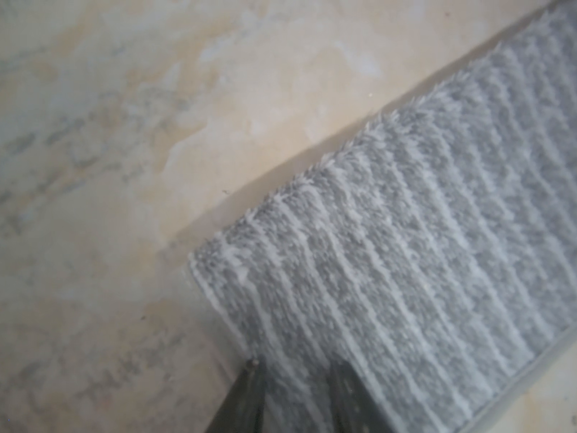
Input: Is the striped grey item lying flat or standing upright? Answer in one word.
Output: Flat
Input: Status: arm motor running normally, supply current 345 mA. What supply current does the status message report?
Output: The status message reports a supply current of 345 mA.
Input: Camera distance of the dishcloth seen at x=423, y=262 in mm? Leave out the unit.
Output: 96
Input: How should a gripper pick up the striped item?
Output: Pinch it gently by an edge or corner and lift slowly, since it looks soft and may bend.
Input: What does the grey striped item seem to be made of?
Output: It seems to be made of a soft, fuzzy fabric.
